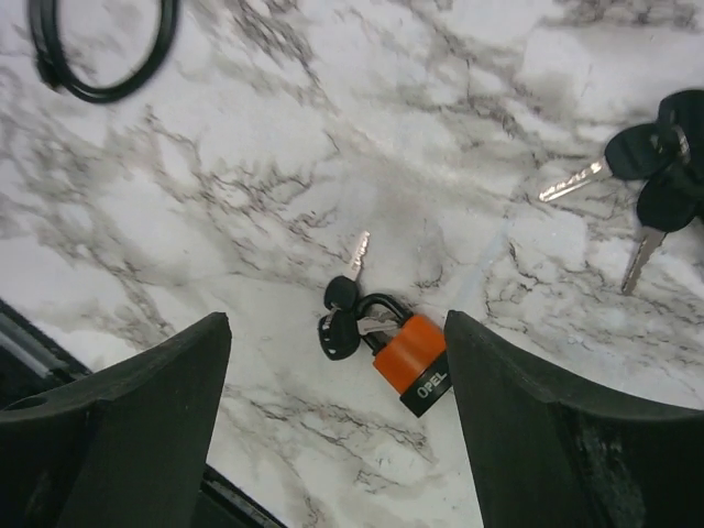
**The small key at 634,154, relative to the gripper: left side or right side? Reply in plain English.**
To grasp the small key at 634,154, the jaws have to slide right.

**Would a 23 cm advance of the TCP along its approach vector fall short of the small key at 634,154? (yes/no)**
No

